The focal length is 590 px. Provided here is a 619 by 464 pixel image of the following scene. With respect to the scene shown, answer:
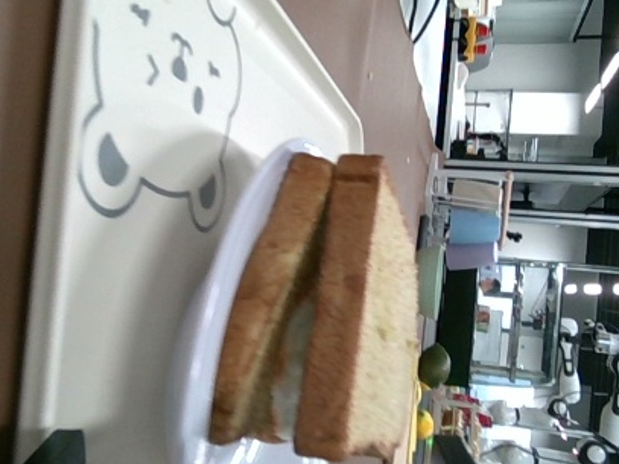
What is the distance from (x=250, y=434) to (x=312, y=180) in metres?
0.101

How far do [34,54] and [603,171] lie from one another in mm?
1438

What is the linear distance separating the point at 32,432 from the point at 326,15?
1.122 feet

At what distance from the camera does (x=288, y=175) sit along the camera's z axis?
9.47 inches

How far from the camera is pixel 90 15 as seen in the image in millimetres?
169

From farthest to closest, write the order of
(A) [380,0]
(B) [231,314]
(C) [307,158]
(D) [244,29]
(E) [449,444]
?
(A) [380,0] > (D) [244,29] > (C) [307,158] > (B) [231,314] > (E) [449,444]

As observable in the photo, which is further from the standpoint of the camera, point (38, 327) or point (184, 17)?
point (184, 17)

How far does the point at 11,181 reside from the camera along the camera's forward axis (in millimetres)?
146

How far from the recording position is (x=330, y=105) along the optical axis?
1.409 ft

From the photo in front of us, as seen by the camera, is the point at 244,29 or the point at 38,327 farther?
the point at 244,29

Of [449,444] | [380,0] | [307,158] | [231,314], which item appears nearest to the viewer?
[449,444]

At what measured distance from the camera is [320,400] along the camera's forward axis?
21.2 centimetres

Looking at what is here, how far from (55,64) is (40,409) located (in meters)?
0.093

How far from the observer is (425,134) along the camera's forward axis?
115.8cm

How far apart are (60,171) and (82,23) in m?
0.042

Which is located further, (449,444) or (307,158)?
(307,158)

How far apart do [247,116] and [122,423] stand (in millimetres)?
155

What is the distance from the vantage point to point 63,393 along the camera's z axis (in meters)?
0.168

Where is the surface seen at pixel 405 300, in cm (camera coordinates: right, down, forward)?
(4.8, 3.4, 29.7)

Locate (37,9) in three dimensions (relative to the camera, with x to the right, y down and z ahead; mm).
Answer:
(-71, -57, 151)

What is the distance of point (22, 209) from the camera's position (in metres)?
0.151

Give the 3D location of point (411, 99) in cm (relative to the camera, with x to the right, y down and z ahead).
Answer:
(15.5, -20.1, 90.5)

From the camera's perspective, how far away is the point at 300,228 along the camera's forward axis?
0.759ft
